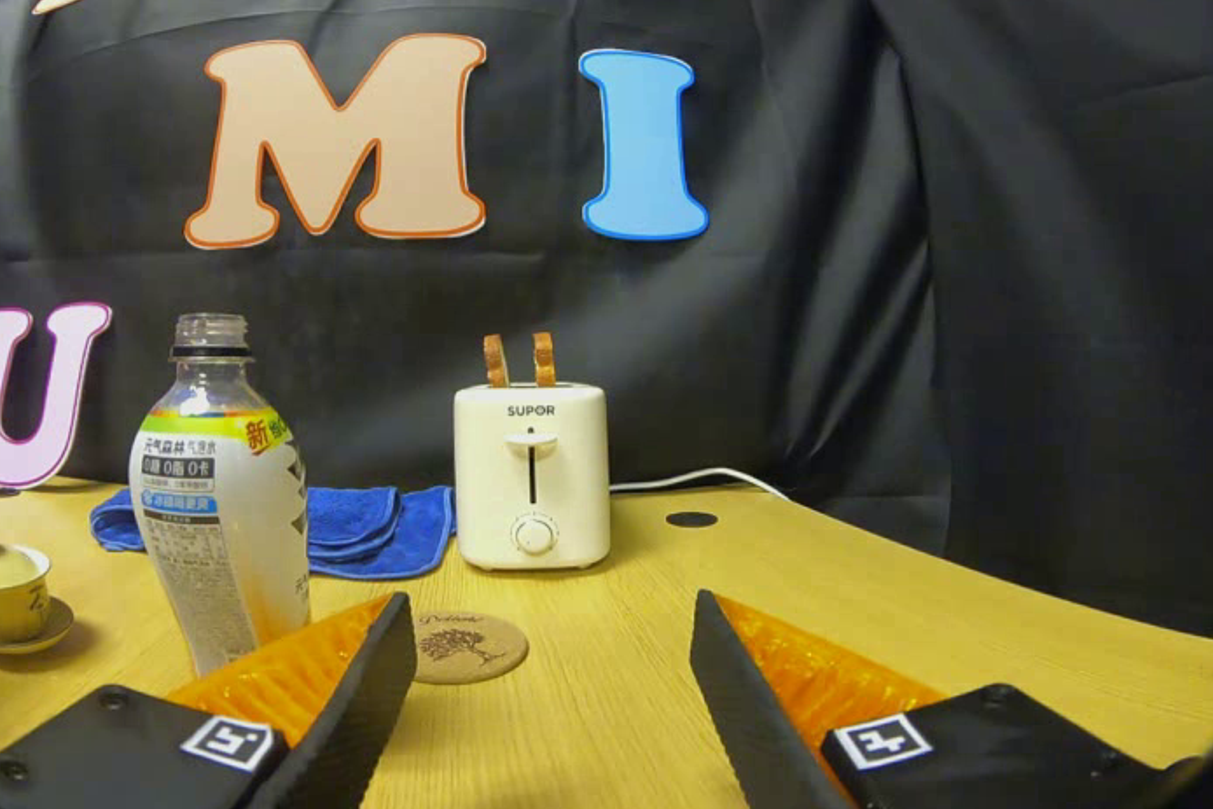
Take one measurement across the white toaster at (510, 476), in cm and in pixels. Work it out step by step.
Physical span ≈ 12.3 cm
Edges: (454, 478), (607, 474)
Span in the image = √((607 - 454)² + (478 - 474)²) = 153 px
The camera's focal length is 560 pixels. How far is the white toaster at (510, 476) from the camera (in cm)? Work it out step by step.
Distance = focal length × physical span / span in the image = 560 × 12.3 / 153 = 45.0 cm
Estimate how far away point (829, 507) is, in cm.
73.1
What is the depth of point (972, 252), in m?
0.637
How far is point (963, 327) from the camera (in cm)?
66.0
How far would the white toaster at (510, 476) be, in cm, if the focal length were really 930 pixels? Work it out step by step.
Distance = focal length × physical span / span in the image = 930 × 12.3 / 153 = 74.8 cm
